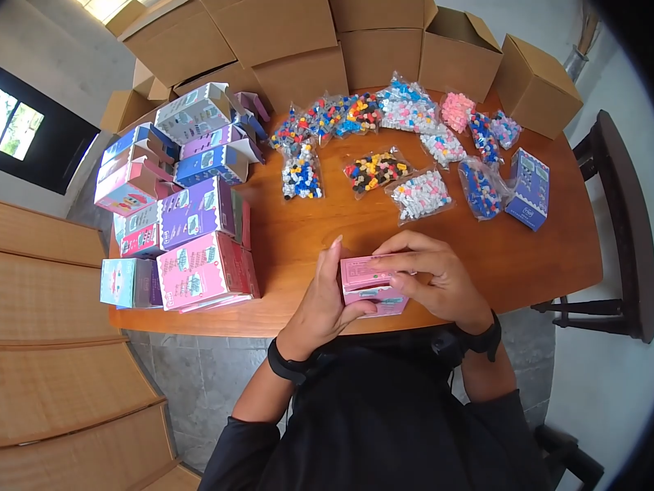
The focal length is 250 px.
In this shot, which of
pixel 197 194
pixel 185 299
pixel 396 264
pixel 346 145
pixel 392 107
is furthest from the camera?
pixel 346 145

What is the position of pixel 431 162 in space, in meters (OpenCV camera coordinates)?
(0.181, -0.143, 0.390)

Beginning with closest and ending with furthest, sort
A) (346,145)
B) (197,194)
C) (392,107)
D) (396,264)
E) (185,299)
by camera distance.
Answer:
(396,264), (185,299), (197,194), (392,107), (346,145)

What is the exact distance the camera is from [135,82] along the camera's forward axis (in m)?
0.383

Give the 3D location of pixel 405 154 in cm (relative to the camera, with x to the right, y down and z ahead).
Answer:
(13.9, -15.7, 40.3)

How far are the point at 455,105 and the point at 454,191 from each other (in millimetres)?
187

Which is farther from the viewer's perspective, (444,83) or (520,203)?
(444,83)

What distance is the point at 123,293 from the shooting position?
0.990 ft

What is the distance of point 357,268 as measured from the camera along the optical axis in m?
0.265

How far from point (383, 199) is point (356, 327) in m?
0.204

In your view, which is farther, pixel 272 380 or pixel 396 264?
pixel 272 380

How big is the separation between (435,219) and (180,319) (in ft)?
1.609

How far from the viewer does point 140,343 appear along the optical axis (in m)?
1.244

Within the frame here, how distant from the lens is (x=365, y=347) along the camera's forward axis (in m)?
0.525

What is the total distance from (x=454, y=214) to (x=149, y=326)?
0.623 meters

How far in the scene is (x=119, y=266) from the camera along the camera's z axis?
12.29 inches

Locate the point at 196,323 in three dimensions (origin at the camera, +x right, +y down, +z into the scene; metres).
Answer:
(-0.238, 0.143, 0.404)

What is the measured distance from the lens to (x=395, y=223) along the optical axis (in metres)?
0.395

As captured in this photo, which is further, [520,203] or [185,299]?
[520,203]

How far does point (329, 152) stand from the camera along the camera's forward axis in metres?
0.426

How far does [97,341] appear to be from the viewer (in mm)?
934

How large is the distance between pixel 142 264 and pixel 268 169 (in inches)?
11.05

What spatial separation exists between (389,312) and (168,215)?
1.130 feet
